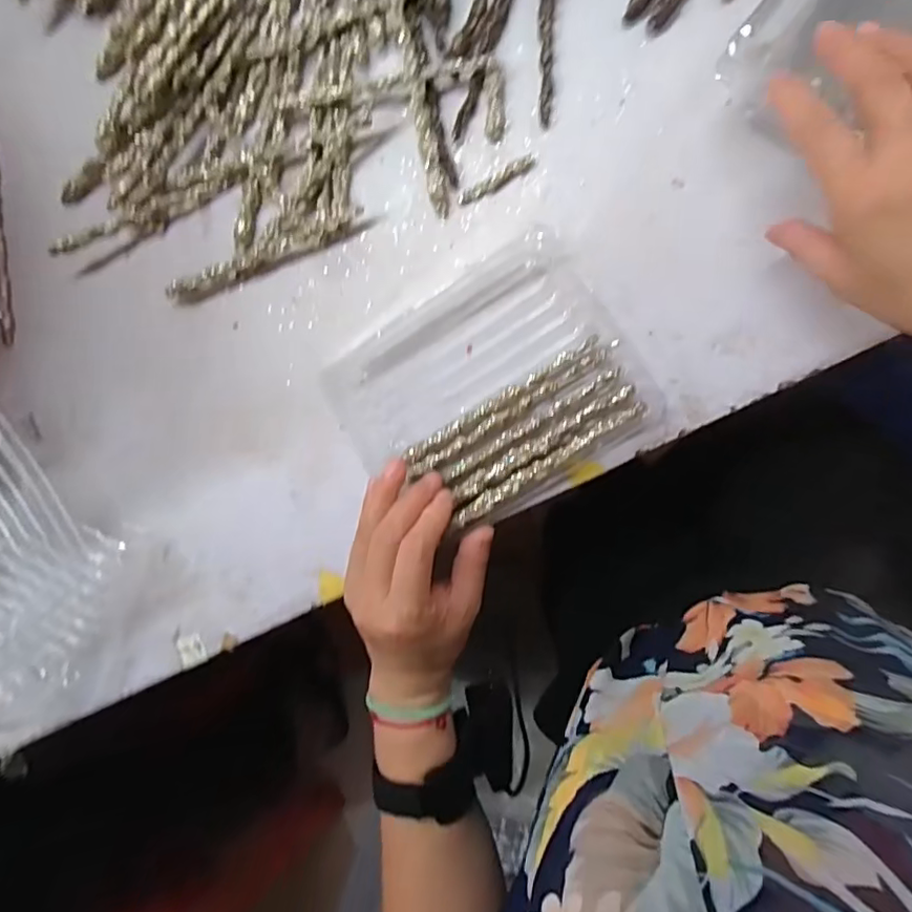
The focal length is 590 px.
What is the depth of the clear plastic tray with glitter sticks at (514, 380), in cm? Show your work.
Opposite edges: (366, 469), (610, 317)
Actual size: about 18.7 cm
Size in the image = sqrt((610 - 366)^2 + (469 - 317)^2) = 287 px
Distance from the camera = focal length * actual size / size in the image = 590 * 18.7 / 287 = 38.4 cm
